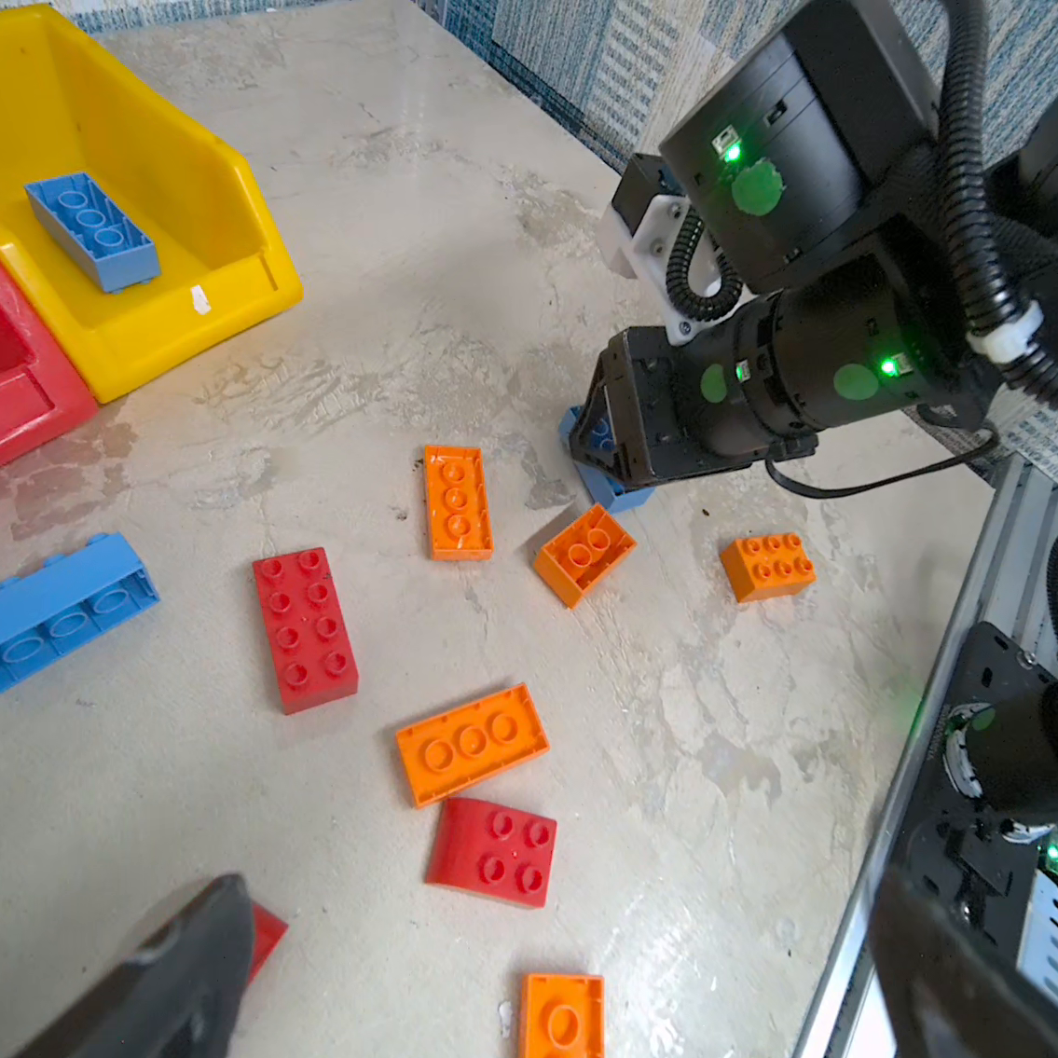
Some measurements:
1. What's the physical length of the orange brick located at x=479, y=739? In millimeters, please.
63 millimeters.
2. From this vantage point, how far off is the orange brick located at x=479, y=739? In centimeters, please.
28.4 centimeters.
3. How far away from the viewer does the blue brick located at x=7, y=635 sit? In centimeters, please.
22.7 centimeters.
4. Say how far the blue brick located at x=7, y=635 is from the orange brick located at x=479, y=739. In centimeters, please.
18.0 centimeters.
